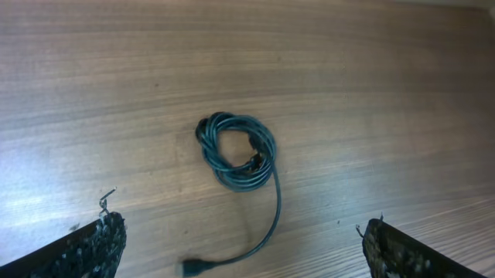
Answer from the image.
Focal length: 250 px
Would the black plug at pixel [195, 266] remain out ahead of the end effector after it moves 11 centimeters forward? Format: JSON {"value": true}
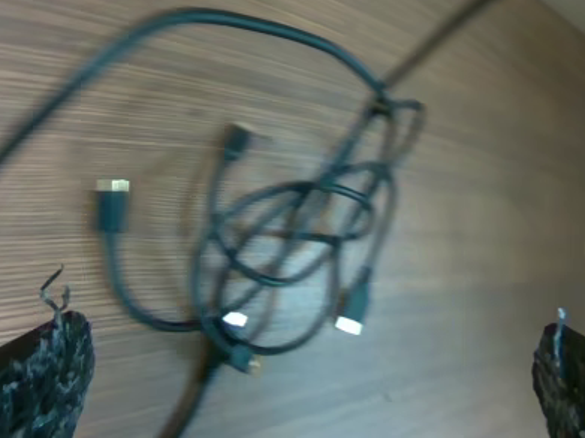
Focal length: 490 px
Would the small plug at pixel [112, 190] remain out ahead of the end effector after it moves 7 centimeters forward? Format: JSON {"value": true}
